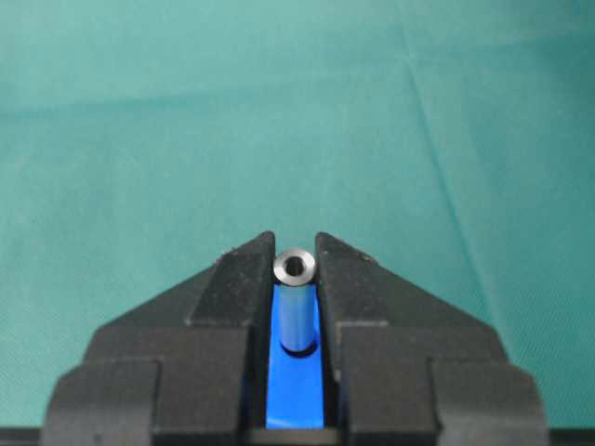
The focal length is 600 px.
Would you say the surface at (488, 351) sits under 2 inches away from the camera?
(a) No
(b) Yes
(a) No
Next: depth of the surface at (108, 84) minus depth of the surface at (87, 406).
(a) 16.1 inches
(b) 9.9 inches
(b) 9.9 inches
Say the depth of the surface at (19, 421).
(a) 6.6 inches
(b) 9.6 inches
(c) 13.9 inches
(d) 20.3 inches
(b) 9.6 inches
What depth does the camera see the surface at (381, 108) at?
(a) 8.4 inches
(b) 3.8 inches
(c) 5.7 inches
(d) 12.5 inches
(d) 12.5 inches
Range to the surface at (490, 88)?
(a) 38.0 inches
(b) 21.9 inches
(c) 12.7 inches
(c) 12.7 inches
